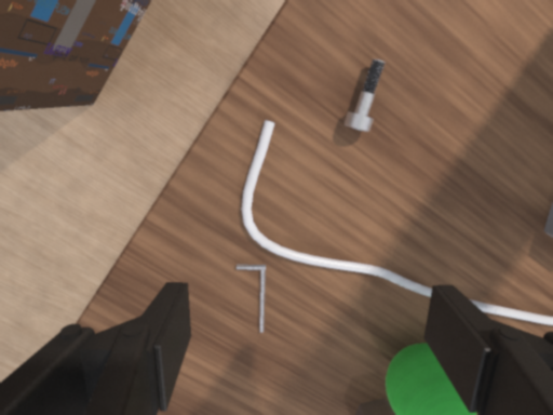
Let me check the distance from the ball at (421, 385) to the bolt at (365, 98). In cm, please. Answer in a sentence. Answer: The ball at (421, 385) and the bolt at (365, 98) sit about 17.3 cm from each other.
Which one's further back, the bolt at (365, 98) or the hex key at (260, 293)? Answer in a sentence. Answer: Comparing how far the bolt at (365, 98) and the hex key at (260, 293) are from the camera, the farther is the hex key.
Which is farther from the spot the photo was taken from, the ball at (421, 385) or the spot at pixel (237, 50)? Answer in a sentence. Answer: As for the ball at (421, 385) and the spot at pixel (237, 50), the farther away is the spot at pixel (237, 50).
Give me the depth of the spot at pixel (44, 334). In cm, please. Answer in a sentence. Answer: Seen from the camera, the spot at pixel (44, 334) lies at a depth of 104.7 cm.
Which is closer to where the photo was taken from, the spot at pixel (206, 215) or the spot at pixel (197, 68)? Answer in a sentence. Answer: Weighing the spot at pixel (206, 215) against the spot at pixel (197, 68) for camera distance, the nearer is the spot at pixel (206, 215).
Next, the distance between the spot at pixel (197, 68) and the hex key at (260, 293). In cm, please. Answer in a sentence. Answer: The spot at pixel (197, 68) and the hex key at (260, 293) are 73.5 cm apart.
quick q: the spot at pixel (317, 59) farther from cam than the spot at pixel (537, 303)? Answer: No
